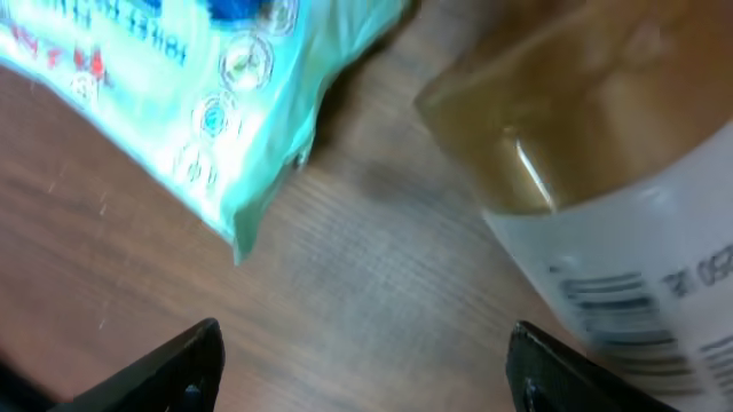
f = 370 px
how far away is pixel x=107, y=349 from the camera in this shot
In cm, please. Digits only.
22.5
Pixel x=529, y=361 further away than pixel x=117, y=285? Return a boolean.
False
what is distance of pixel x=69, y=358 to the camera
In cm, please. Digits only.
24.7
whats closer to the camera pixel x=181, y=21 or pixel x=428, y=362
pixel x=181, y=21
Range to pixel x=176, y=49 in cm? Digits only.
9.4
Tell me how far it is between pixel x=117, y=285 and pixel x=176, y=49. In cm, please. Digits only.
15.4
